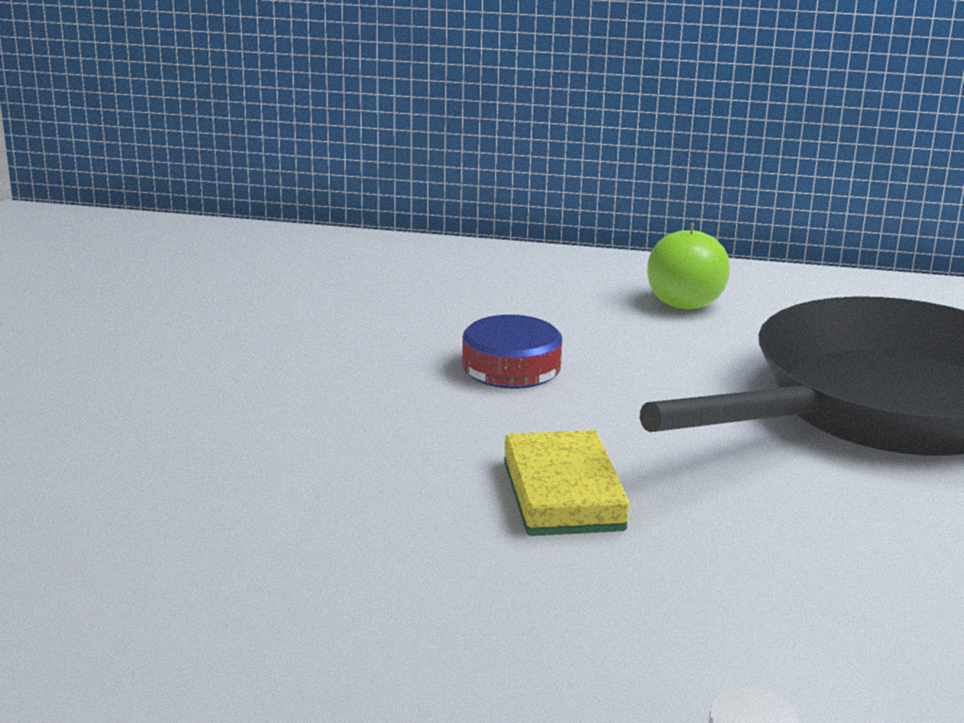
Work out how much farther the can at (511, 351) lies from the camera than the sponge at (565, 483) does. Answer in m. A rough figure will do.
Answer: 0.18
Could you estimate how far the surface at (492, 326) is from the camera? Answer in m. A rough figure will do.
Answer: 1.19
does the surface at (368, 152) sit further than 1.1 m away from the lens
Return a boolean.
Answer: true
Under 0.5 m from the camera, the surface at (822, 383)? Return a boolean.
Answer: false
